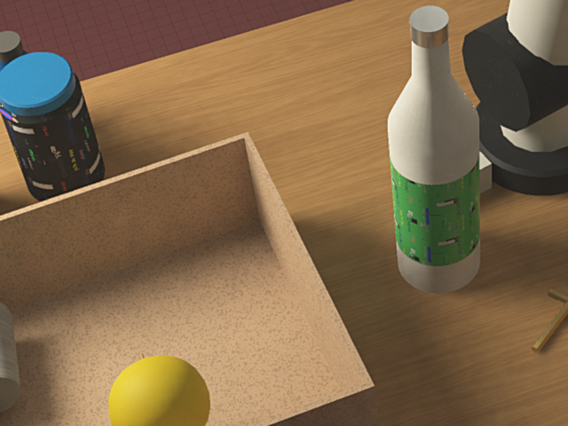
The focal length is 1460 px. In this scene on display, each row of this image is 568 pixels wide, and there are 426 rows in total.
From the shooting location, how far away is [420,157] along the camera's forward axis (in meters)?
1.194

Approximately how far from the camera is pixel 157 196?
1.331 m

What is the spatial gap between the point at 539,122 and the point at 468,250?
0.486 ft

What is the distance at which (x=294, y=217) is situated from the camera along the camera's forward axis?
1.406 m

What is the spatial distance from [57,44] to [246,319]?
1321mm

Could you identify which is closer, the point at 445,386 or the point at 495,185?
the point at 445,386

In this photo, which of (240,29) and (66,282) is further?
(240,29)

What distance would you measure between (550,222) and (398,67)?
0.259 metres

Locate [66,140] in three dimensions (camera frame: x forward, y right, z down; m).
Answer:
(1.380, -0.206, -0.068)

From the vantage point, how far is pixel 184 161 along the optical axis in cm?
131.1

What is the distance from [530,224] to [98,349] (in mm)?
417

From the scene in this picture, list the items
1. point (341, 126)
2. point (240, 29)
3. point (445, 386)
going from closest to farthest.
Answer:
point (445, 386) < point (341, 126) < point (240, 29)

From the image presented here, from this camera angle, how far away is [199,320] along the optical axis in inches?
52.54

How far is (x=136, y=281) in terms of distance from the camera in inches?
54.01

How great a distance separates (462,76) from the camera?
1.506 m

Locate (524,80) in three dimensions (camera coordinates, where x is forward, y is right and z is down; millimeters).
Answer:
(1277, 211, -116)

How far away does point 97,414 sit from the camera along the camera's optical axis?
1.280 m
